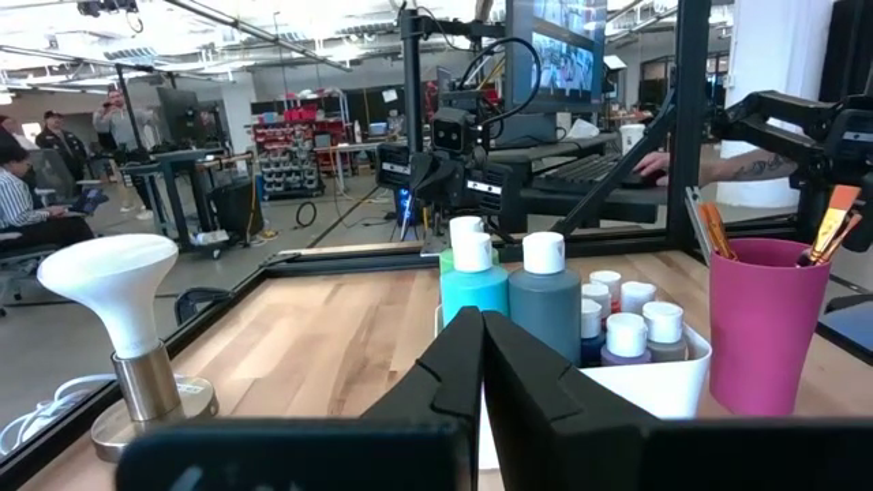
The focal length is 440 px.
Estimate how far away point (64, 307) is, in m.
2.610
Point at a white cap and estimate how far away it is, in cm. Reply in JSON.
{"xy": [625, 325], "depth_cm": 28.9}
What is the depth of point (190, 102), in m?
3.828
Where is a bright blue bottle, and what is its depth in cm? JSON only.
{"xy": [474, 284], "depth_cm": 29.0}
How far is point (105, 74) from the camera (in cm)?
385.9
